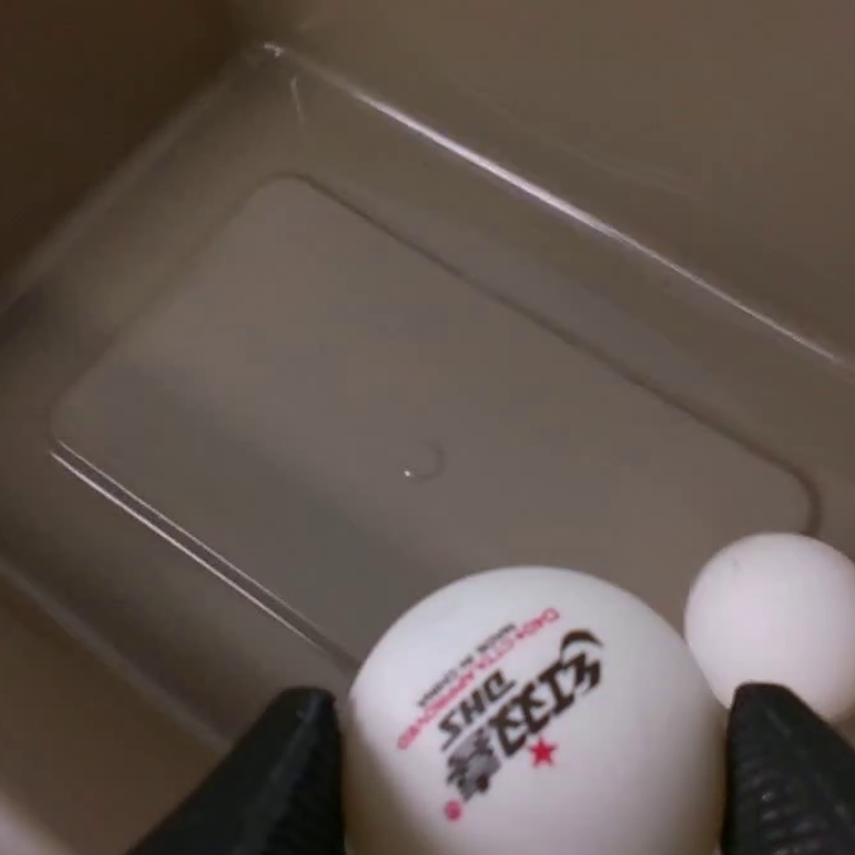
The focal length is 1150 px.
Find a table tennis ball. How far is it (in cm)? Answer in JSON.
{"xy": [533, 713], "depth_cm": 10.0}
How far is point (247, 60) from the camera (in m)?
0.334
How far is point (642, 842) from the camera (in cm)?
9.9
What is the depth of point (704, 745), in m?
0.107
